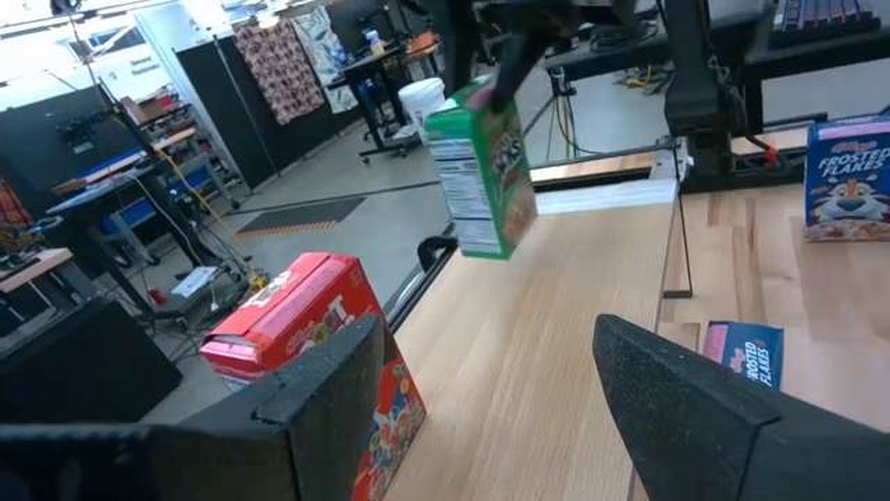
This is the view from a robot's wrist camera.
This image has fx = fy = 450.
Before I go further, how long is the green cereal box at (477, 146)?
129 mm
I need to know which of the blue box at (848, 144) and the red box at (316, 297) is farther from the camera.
The blue box
